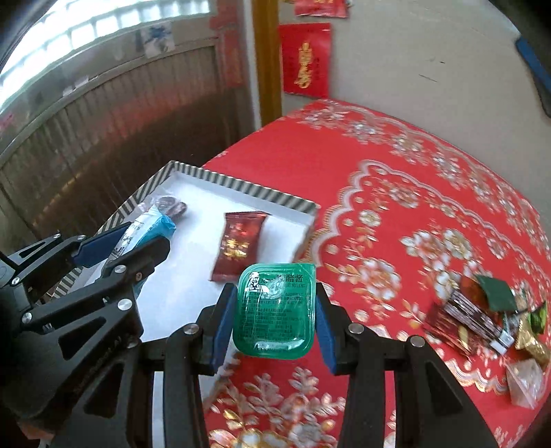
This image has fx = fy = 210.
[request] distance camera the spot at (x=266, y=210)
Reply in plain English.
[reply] The depth at the spot at (x=266, y=210) is 24.3cm.
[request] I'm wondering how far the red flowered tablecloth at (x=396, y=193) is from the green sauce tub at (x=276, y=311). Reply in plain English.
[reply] The red flowered tablecloth at (x=396, y=193) lies at a distance from the green sauce tub at (x=276, y=311) of about 26.1cm.
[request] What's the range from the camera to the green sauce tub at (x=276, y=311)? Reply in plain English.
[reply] Relative to the camera, the green sauce tub at (x=276, y=311) sits at a depth of 10.3cm.
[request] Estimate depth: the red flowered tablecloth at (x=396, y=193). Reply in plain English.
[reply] The depth at the red flowered tablecloth at (x=396, y=193) is 26.9cm.
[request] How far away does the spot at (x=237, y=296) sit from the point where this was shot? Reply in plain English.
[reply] The estimated depth of the spot at (x=237, y=296) from the camera is 11.0cm.
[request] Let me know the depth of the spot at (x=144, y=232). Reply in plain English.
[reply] Along the camera's viewing axis, the spot at (x=144, y=232) is 12.4cm out.
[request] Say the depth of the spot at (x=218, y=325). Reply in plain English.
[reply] The camera sees the spot at (x=218, y=325) at a depth of 7.6cm.
